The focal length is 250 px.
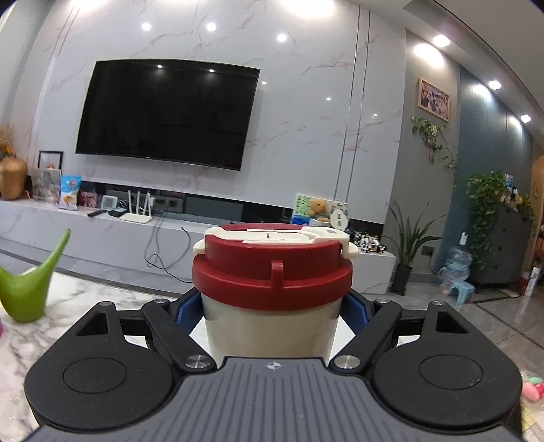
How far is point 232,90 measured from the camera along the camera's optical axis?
1387mm

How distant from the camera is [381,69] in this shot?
5.188 feet

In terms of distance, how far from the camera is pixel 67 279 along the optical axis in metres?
0.42

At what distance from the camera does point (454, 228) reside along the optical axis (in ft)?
6.43

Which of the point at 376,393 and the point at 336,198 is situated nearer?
the point at 376,393

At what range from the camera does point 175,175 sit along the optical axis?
151.6 cm

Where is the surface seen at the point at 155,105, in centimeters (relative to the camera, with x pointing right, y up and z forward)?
(-72.7, 75.2, 132.1)

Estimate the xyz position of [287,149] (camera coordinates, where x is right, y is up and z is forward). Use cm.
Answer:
(8.8, 50.8, 160.7)

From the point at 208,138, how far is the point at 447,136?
2023mm

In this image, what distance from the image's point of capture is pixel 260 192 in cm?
163.8

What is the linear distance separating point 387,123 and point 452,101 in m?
0.94

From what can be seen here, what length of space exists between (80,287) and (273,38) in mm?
1809

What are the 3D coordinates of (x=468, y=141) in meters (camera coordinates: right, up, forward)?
(1.901, 0.844, 1.835)

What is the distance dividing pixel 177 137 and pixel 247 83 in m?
0.54

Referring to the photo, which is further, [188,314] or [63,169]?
[63,169]

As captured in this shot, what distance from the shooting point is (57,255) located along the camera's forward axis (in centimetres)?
29.7

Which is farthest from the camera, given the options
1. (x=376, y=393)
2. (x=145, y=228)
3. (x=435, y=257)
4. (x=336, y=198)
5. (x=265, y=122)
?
(x=435, y=257)

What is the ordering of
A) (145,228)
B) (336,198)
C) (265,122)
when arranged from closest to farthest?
(145,228) → (265,122) → (336,198)

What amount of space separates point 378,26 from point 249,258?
2371mm

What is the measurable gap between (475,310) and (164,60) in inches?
115.45

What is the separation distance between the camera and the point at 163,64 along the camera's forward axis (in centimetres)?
126.7

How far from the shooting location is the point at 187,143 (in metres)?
1.41

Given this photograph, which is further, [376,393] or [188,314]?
[188,314]
